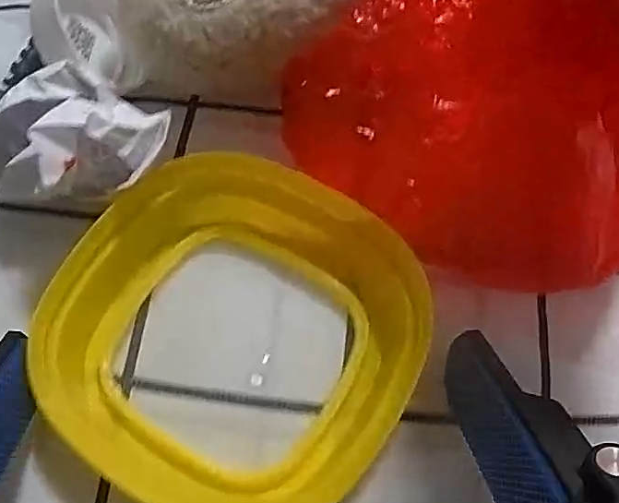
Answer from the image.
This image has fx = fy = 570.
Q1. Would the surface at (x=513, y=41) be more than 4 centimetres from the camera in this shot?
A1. Yes.

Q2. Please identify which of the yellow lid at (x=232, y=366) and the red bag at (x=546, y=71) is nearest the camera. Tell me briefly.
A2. The red bag, by the look of it.

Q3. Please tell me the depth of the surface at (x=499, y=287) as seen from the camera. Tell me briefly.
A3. That's 11.8 centimetres.

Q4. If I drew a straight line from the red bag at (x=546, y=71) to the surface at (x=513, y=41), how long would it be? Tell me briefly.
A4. Roughly 0.9 centimetres.

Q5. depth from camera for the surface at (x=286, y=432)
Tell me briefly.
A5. Estimated at 11.4 centimetres.

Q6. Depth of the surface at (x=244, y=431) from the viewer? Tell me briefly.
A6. Looks like 11.3 centimetres.

